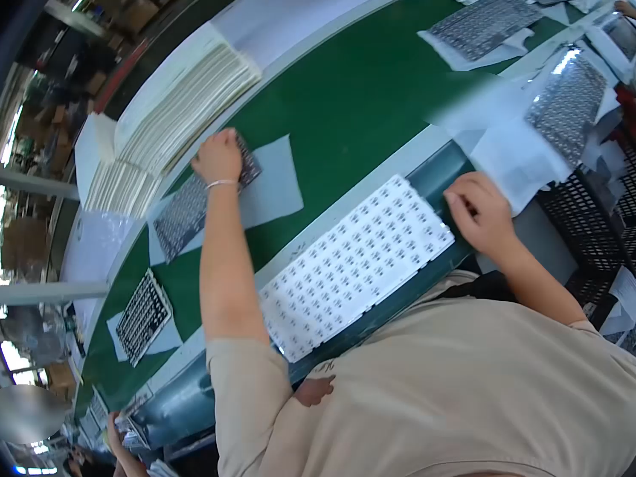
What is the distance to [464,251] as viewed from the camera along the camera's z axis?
0.332 meters

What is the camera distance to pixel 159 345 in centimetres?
52.3

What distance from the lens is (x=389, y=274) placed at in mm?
348

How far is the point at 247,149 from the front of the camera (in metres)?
0.465

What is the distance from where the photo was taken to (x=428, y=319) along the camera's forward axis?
285mm

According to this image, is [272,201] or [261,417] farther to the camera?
[272,201]

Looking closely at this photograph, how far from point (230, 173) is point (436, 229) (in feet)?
1.143

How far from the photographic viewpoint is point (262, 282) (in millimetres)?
421

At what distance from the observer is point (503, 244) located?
0.272 metres

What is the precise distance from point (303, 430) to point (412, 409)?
0.336 ft

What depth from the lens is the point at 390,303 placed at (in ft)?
1.200

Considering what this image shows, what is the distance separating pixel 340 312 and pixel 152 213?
50.2cm

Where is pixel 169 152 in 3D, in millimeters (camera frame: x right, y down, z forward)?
(-327, -183, 481)

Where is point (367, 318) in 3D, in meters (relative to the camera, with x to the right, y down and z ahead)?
(0.072, 0.120, 0.373)

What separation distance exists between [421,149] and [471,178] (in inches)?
3.99

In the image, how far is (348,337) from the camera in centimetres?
38.3

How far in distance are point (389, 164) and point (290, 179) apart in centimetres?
15.7

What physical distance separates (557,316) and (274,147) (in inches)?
21.83

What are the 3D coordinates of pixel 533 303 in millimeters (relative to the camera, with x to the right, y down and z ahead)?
(308, 96, 275)
